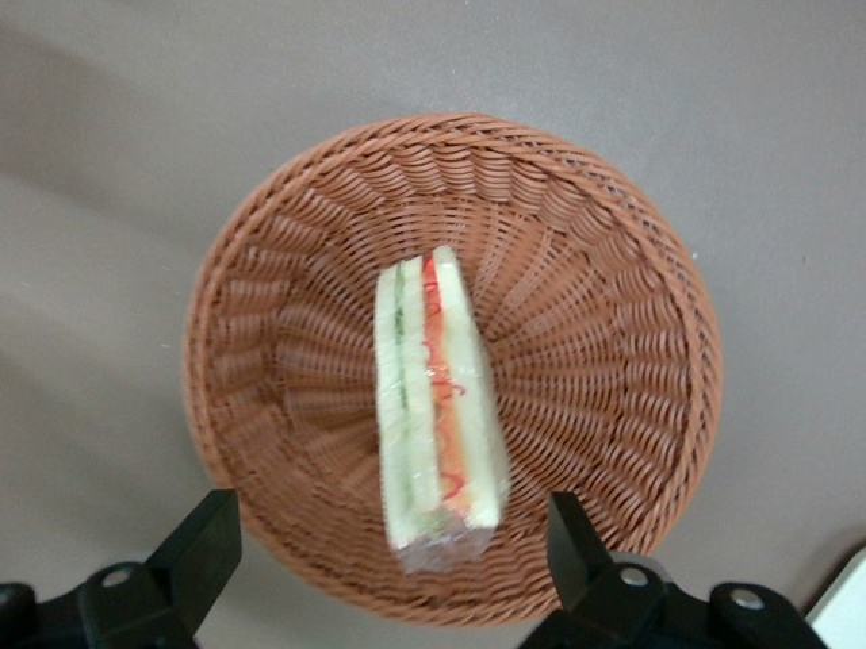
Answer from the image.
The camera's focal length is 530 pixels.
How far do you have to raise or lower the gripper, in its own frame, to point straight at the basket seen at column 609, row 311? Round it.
Up by 0.04 m
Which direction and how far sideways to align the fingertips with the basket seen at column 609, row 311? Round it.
Right by 0.11 m
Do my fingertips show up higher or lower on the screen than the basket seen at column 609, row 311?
Lower
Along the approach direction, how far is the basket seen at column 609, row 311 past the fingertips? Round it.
0.15 m
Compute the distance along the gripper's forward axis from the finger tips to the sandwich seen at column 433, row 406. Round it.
0.08 m
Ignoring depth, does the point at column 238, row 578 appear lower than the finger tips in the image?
Yes
